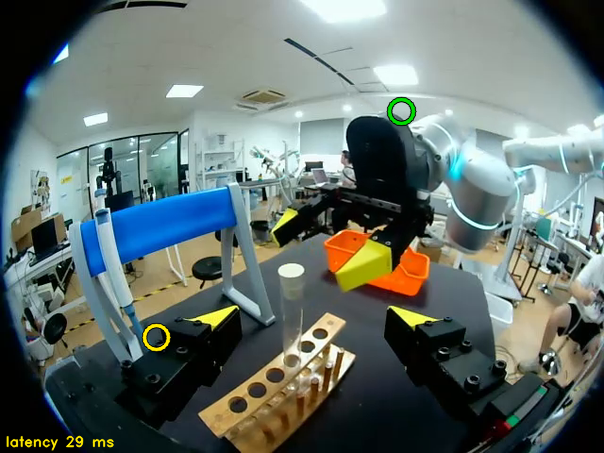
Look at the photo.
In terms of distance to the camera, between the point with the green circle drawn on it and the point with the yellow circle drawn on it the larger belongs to the point with the green circle drawn on it.
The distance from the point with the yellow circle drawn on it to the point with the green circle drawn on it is 5245 millimeters.
